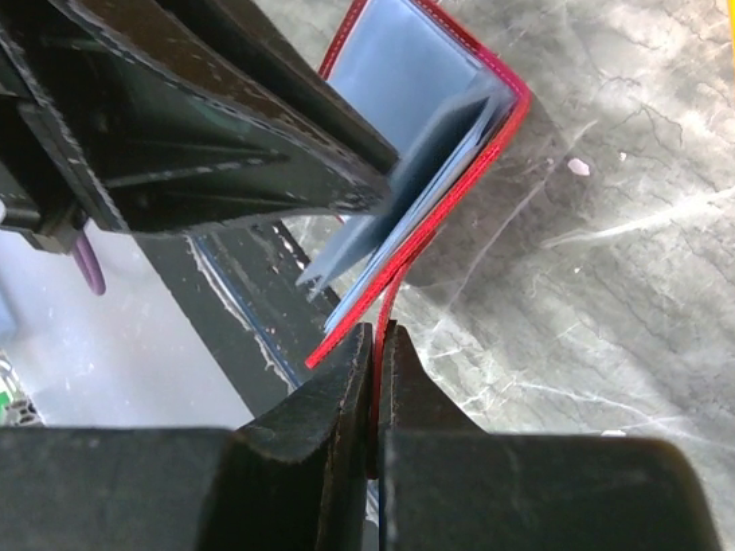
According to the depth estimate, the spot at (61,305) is 20.0 in from the camera.
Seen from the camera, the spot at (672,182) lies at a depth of 6.5 in.
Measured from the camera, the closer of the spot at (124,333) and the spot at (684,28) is the spot at (684,28).
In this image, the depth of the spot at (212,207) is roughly 6.5 in.
